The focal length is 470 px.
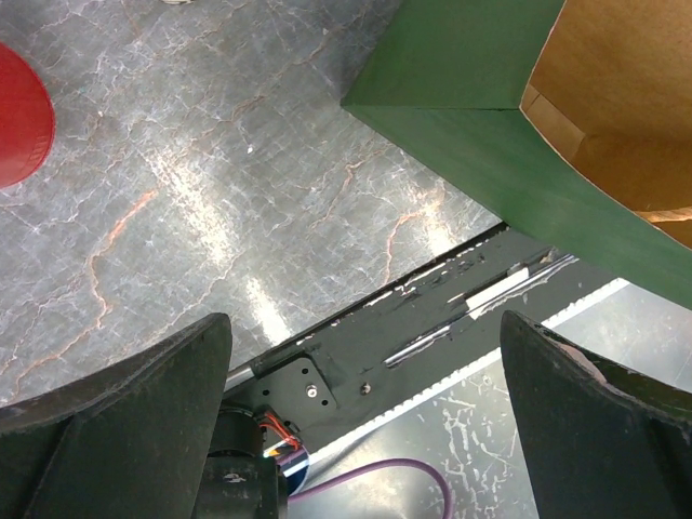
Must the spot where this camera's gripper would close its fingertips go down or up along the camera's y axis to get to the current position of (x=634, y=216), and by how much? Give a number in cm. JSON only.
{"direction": "up", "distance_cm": 3.3}

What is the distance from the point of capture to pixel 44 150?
0.336 meters

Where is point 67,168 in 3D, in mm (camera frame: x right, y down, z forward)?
(-203, -67, 351)

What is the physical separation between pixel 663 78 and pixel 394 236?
22.7 cm

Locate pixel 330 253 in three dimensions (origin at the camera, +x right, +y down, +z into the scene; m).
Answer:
(-0.013, -0.005, 0.410)

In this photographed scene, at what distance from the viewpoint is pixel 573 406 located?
9.2cm

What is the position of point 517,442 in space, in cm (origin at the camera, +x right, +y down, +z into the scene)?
(19.4, 20.7, 51.5)

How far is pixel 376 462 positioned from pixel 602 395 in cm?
42.1

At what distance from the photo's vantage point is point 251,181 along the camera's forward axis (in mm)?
379

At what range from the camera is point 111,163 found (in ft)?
1.166

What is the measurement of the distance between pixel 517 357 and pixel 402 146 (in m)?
0.269

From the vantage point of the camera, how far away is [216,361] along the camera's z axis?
0.441ft

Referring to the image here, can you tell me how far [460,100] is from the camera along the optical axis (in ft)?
0.530

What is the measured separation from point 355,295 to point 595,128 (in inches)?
10.10

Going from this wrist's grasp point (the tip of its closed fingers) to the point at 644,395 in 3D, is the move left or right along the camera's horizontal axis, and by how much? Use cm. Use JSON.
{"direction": "right", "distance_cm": 4.6}

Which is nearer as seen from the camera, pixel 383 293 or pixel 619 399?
pixel 619 399

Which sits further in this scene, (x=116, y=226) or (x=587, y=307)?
(x=587, y=307)

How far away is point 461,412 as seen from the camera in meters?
0.487

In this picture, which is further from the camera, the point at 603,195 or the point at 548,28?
the point at 603,195

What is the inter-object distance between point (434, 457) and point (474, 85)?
0.440m

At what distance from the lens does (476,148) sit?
0.204 metres

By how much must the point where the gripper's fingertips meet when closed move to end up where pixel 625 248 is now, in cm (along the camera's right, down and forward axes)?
(11.8, -2.4, 5.1)

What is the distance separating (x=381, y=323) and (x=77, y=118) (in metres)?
0.293

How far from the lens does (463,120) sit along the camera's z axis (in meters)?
0.174

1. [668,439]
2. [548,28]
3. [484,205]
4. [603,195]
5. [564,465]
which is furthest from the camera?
[484,205]

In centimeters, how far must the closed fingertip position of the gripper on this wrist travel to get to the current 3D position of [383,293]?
28.6

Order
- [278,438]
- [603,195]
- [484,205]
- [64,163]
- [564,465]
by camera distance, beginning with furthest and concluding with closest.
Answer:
[278,438]
[484,205]
[64,163]
[603,195]
[564,465]
